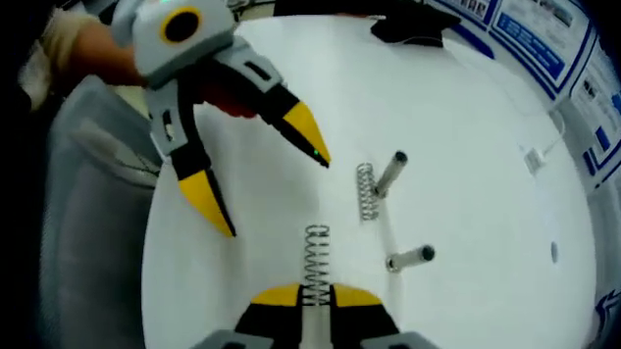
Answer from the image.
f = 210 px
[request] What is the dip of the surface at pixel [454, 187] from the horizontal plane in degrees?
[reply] 0 degrees
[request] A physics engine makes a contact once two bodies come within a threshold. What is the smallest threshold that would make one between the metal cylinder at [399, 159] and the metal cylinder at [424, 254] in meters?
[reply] 0.05 m
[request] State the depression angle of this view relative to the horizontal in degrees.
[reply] 60 degrees
